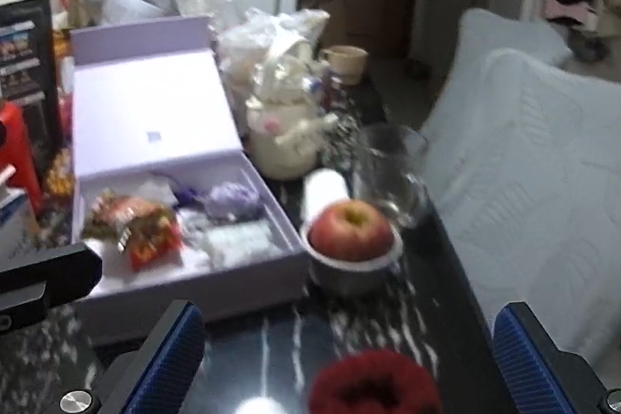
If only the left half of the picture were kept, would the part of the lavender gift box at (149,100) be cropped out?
no
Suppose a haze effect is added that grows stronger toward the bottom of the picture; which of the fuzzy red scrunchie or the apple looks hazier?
the fuzzy red scrunchie
